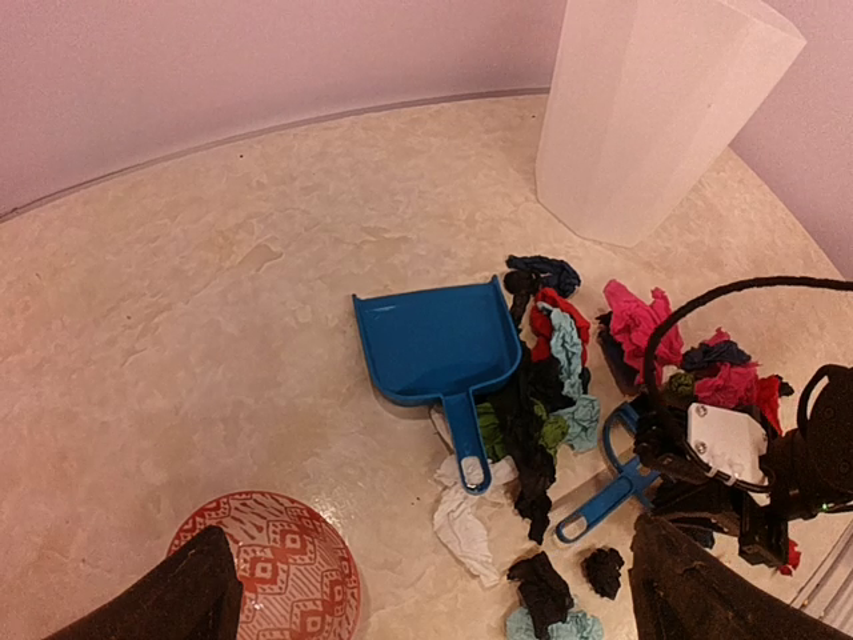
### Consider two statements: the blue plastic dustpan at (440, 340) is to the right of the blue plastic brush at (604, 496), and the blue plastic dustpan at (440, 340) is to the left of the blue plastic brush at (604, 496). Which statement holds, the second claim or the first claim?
the second claim

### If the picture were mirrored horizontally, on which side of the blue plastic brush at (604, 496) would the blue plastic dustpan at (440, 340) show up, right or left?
right

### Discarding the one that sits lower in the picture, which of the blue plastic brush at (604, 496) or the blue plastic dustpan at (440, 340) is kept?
the blue plastic dustpan

